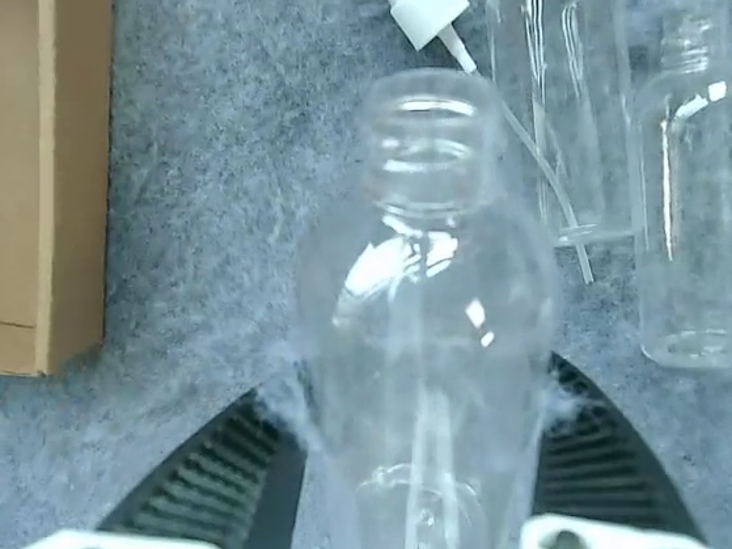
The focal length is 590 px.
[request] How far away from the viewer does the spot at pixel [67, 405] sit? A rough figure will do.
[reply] 10 inches
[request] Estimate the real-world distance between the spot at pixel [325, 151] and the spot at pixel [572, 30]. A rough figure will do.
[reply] 4 inches
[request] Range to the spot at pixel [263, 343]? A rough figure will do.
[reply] 10 inches
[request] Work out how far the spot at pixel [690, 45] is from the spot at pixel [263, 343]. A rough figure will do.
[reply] 8 inches
